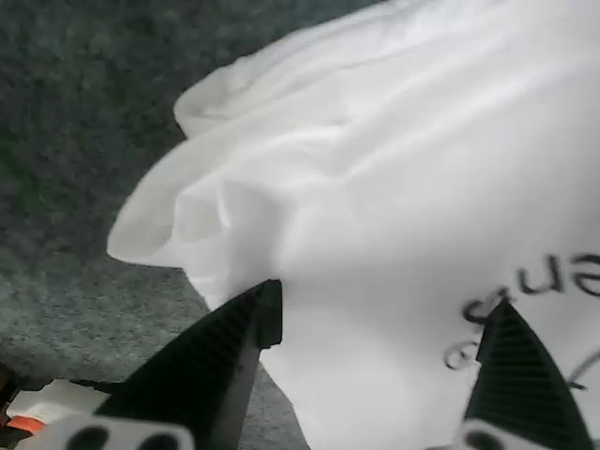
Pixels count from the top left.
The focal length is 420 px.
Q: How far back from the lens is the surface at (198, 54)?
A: About 4.0 inches.
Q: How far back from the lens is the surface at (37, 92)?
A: About 4.4 inches.
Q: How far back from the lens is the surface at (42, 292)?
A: About 6.5 inches.
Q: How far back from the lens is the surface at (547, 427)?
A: About 3.1 inches.
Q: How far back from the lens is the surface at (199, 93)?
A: About 4.3 inches.
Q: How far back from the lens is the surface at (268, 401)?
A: About 8.3 inches.
